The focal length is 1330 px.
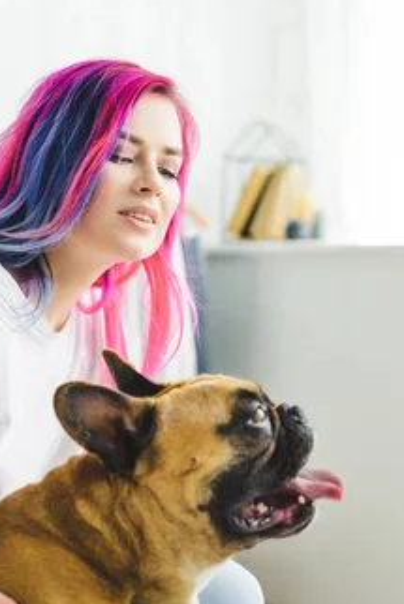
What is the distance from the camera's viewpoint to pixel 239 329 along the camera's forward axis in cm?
359

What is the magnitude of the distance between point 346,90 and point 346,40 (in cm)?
13

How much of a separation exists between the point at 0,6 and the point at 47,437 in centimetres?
247

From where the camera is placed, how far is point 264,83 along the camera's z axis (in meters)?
4.10

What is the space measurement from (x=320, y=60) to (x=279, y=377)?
913 millimetres

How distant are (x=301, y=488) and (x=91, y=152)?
1.47 ft

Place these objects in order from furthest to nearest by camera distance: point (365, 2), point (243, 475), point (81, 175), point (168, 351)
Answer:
1. point (365, 2)
2. point (168, 351)
3. point (81, 175)
4. point (243, 475)

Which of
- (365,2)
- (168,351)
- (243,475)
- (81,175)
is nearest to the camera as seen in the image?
(243,475)

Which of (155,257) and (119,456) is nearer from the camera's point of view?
(119,456)

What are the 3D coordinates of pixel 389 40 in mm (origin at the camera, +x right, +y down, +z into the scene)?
(476, -664, 3414)

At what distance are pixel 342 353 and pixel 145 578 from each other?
2.09 metres

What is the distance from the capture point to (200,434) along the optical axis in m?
1.08

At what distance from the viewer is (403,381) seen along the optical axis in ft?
9.63

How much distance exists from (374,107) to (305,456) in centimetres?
248

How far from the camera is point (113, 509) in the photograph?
110cm

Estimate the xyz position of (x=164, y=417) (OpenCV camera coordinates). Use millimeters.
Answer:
(-31, 95, 1090)

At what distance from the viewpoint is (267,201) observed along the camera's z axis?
3.66 m

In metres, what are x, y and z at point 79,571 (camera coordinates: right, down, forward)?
(-0.10, 0.22, 1.08)

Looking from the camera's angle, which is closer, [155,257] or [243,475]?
[243,475]

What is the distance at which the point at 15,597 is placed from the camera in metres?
1.06

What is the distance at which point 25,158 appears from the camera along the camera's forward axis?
56.8 inches

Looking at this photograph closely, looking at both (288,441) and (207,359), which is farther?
(207,359)

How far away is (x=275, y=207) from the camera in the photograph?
364 cm
